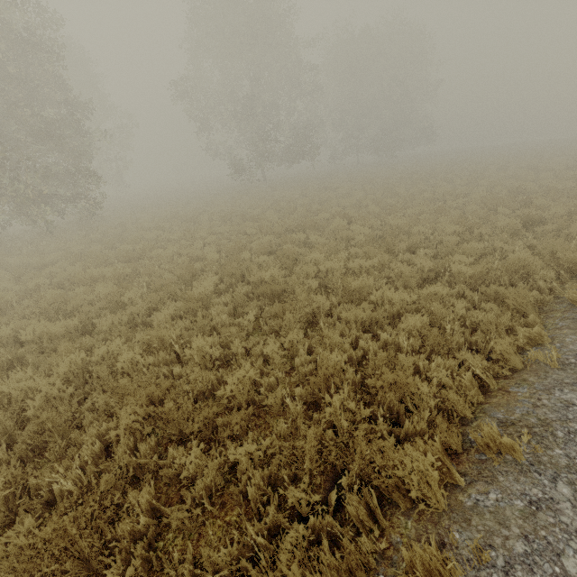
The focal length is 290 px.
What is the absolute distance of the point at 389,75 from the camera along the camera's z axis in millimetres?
34344

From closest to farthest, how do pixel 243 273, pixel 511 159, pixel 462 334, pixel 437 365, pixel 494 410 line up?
pixel 494 410 < pixel 437 365 < pixel 462 334 < pixel 243 273 < pixel 511 159

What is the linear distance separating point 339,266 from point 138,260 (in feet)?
27.7

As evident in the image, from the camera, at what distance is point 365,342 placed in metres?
5.03

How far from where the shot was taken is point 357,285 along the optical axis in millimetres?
6270

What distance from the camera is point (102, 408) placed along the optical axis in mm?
4316

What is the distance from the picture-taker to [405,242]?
9.16 m

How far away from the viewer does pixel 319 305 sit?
5.92 metres

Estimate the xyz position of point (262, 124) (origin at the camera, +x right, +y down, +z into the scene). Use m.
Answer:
(-2.62, -16.69, 29.42)

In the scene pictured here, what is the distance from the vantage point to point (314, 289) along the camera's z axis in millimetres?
6934

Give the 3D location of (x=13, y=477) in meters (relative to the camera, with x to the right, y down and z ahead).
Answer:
(-3.16, 2.18, 3.32)

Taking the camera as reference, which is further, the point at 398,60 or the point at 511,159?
the point at 398,60

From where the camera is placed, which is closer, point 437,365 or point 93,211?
point 437,365

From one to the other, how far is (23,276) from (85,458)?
33.1 feet

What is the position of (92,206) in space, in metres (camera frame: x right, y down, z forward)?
(-13.29, -5.59, 19.55)

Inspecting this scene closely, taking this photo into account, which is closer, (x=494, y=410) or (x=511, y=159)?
(x=494, y=410)

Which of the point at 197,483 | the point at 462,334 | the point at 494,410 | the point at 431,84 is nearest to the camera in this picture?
the point at 197,483

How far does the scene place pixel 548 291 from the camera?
235 inches

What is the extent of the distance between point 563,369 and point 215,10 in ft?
111

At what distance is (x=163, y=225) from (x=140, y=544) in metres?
14.8

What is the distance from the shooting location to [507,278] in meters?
6.39
